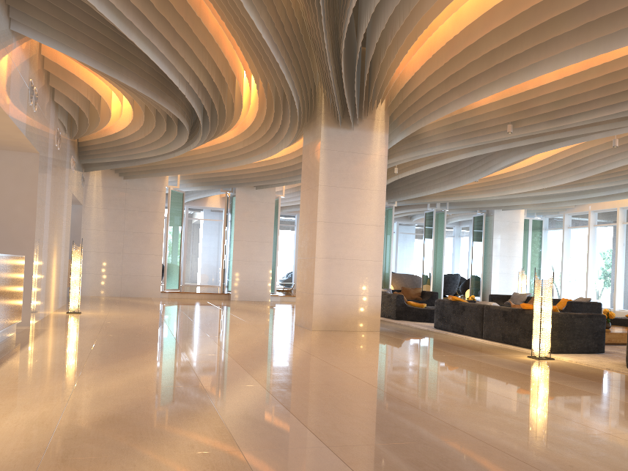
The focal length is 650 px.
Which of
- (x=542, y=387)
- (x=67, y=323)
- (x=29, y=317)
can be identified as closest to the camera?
(x=542, y=387)

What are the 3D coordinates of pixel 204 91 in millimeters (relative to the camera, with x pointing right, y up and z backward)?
(-1734, 2284, -10547)

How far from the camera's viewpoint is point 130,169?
1932 cm

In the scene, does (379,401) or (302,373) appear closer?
(379,401)

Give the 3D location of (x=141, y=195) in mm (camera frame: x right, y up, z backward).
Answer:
(-5176, 1204, -20042)

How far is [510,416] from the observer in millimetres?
4701

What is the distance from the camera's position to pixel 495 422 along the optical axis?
4.49 meters

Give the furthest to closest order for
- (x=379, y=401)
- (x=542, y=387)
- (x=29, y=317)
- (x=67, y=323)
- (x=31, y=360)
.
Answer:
(x=67, y=323) → (x=29, y=317) → (x=31, y=360) → (x=542, y=387) → (x=379, y=401)

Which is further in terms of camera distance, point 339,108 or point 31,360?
point 339,108

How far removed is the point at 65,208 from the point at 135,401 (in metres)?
10.4

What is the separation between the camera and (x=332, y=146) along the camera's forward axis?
37.2 ft

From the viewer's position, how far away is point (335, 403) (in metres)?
4.95

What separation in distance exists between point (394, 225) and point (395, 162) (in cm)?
1559

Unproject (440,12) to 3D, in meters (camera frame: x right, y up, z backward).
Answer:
(1.39, 2.45, -7.20)

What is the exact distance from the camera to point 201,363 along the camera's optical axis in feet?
22.3

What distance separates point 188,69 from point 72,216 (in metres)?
11.0

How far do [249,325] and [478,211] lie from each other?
547 inches

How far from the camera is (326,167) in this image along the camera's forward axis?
11289 millimetres

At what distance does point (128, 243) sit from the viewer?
19882 mm

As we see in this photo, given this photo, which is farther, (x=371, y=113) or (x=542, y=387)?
(x=371, y=113)

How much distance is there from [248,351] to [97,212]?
1315cm

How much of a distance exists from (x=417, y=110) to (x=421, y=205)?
46.1ft

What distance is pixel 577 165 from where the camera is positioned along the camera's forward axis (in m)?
14.6
